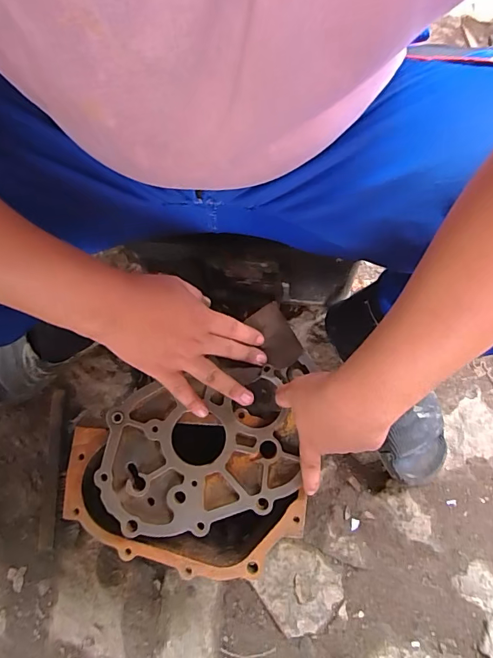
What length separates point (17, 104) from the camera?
0.378 metres

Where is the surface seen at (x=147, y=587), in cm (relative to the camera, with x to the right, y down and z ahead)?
(-15.1, 39.6, 65.7)

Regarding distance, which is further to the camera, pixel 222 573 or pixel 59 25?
pixel 222 573

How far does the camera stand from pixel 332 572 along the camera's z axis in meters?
0.666

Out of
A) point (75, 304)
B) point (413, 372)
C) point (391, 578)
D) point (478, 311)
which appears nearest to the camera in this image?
point (478, 311)

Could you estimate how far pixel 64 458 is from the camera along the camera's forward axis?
709mm

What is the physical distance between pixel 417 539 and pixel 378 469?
116mm

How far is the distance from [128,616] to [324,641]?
0.294m

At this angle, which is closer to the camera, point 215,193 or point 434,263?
point 434,263

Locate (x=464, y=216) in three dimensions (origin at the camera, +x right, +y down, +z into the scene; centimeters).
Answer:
(14.1, -7.2, 27.6)

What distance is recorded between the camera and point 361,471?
2.344 ft

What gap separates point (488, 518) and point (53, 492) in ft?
2.290

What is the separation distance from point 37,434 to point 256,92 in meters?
0.686

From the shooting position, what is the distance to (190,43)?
8.35 inches

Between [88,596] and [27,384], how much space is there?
347 millimetres

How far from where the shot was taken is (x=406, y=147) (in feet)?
1.191

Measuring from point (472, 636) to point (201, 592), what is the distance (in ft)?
1.328

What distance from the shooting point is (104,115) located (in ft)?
0.951

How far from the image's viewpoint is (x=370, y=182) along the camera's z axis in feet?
1.252

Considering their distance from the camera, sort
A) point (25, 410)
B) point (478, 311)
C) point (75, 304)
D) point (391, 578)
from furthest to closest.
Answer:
point (25, 410)
point (391, 578)
point (75, 304)
point (478, 311)

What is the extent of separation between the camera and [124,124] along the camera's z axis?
29.7 cm

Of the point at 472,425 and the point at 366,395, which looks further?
the point at 472,425

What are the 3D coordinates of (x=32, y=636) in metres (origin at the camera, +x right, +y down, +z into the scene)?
(-0.324, 0.464, 0.647)
